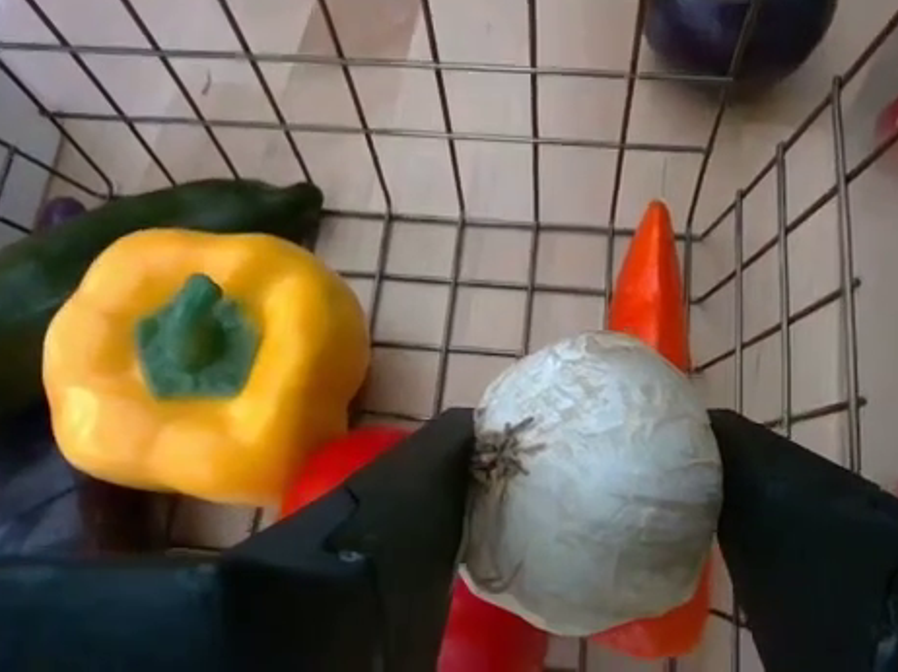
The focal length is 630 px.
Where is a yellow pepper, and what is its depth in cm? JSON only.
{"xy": [203, 364], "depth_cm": 15.4}
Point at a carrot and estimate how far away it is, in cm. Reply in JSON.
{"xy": [648, 294], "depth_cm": 19.3}
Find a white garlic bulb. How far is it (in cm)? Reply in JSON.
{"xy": [589, 482], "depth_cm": 8.6}
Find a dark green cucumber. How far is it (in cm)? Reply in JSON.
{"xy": [26, 294], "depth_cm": 17.1}
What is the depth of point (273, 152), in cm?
26.1
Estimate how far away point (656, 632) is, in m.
0.162
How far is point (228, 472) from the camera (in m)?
0.151
